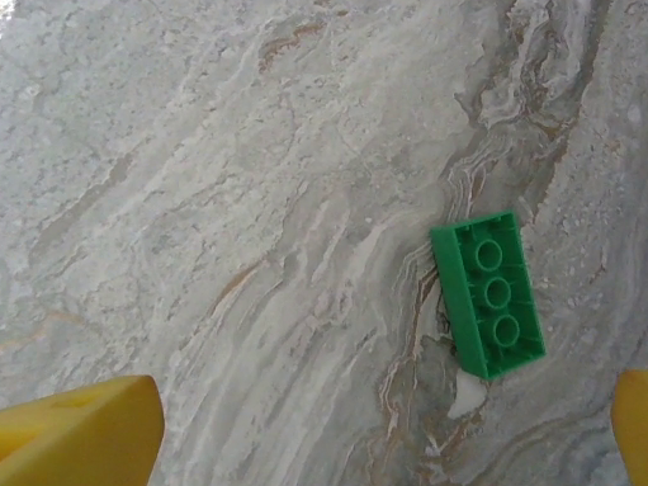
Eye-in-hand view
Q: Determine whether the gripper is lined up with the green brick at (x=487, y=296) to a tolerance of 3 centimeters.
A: no
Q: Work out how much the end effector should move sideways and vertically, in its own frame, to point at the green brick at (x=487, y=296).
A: 4.4 centimeters right, 5.1 centimeters down
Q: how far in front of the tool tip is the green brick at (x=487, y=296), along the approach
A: about 10.6 centimeters
